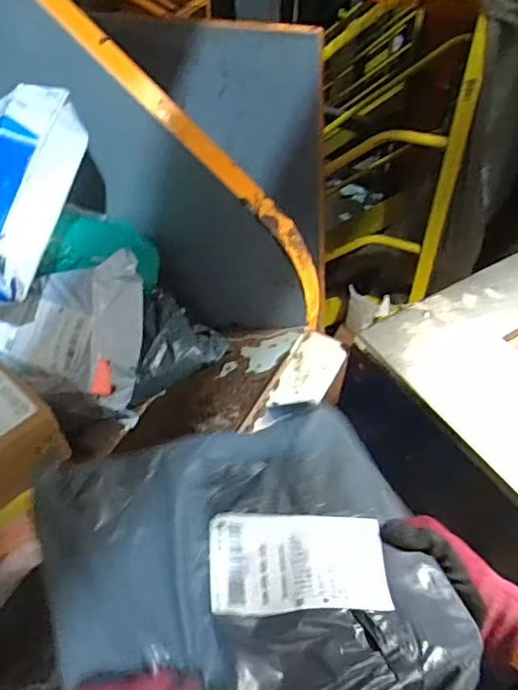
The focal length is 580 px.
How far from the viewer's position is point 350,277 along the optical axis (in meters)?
2.195

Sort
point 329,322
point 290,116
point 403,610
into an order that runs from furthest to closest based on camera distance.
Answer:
point 329,322
point 290,116
point 403,610

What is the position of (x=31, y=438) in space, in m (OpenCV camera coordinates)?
(-0.227, 0.093, 0.573)

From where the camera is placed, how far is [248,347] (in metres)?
0.818

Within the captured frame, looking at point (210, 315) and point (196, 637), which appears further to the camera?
point (210, 315)

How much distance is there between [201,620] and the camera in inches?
14.69

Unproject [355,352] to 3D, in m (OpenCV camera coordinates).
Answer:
(0.128, 0.011, 0.768)

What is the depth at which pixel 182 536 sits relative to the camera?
414 mm

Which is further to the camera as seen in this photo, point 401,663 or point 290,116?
point 290,116

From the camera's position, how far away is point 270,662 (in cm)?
36.3

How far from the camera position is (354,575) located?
0.407 m

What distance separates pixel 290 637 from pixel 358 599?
5.4 centimetres

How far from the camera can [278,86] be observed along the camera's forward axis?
4.460ft

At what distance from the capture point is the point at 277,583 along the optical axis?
40.4 cm

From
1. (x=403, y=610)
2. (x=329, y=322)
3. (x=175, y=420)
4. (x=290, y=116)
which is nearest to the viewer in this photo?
(x=403, y=610)

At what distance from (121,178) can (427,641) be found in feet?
2.118

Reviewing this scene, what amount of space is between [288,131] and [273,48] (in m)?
0.181

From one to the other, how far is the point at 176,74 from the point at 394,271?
0.892 m

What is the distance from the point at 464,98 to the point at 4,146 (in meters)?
1.104

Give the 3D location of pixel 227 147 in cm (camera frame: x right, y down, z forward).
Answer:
(-8.1, -51.2, 152.9)

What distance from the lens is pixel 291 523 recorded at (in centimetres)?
43.5

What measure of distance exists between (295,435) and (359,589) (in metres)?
0.145

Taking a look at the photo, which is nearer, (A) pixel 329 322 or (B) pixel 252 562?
(B) pixel 252 562
